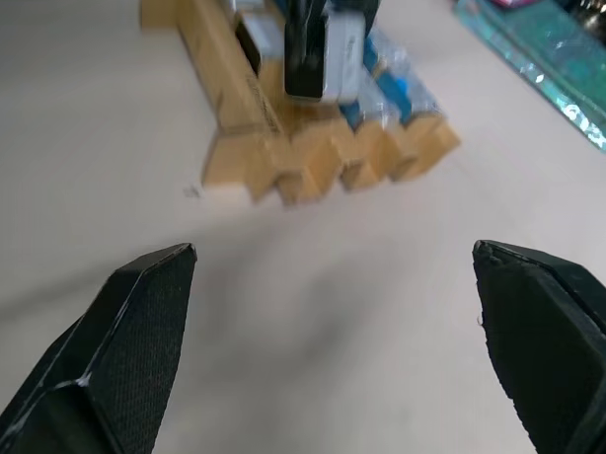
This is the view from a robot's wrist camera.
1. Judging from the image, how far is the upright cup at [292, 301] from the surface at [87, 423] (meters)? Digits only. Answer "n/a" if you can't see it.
n/a
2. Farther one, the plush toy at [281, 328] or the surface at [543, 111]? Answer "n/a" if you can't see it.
n/a
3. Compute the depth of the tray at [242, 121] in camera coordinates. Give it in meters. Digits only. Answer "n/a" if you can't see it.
0.217
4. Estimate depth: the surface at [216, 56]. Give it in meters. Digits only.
0.232
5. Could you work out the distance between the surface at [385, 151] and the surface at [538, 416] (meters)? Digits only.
0.192
